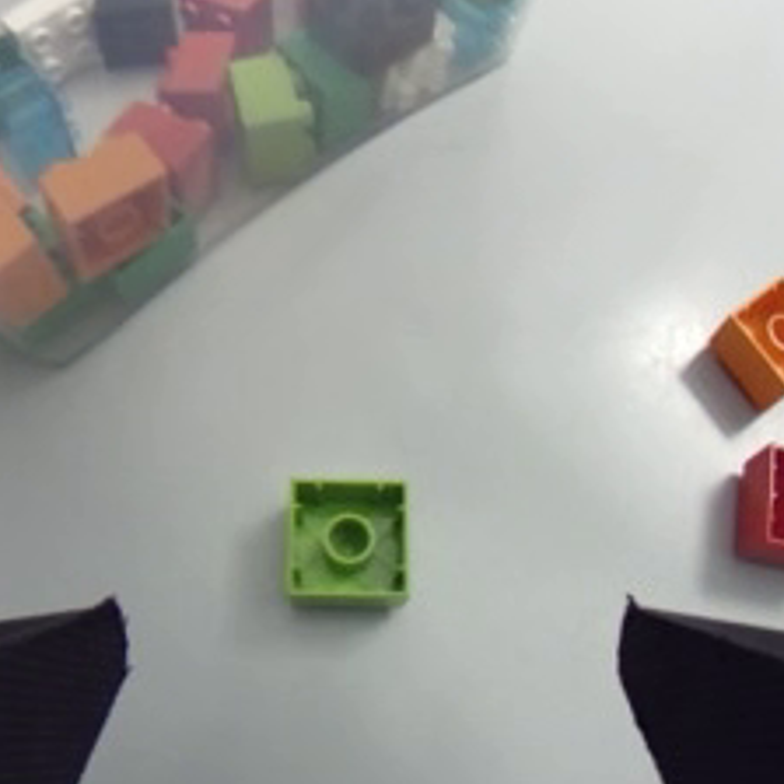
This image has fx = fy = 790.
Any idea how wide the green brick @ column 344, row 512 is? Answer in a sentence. A grasp on the green brick @ column 344, row 512 requires a jaw opening of about 3.2 cm.
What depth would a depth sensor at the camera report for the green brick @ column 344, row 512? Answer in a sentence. The green brick @ column 344, row 512 appears at a camera distance of 21.8 cm.
